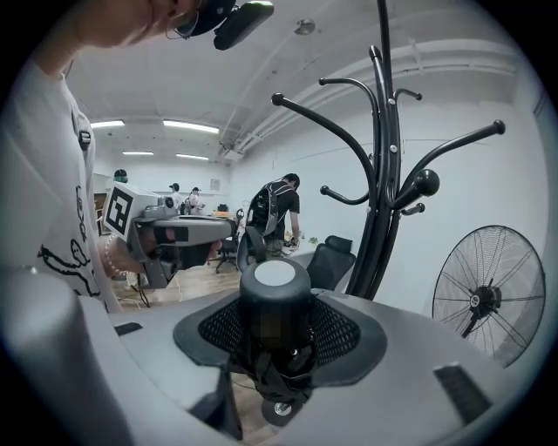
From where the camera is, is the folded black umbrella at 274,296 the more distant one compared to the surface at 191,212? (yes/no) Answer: no
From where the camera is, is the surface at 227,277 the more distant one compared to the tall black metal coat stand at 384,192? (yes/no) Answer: yes
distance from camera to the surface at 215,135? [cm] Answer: ~367.9cm
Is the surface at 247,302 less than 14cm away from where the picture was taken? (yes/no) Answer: yes
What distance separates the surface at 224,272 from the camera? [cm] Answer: ~229.2cm
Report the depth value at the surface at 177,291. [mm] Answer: ~1535mm
